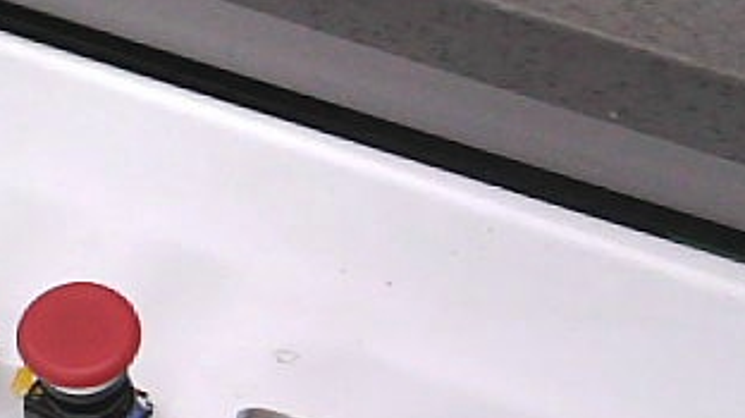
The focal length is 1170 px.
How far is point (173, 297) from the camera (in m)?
0.461
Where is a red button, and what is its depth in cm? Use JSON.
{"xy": [82, 333], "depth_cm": 36.1}
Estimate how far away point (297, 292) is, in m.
0.467
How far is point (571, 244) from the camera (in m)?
0.495
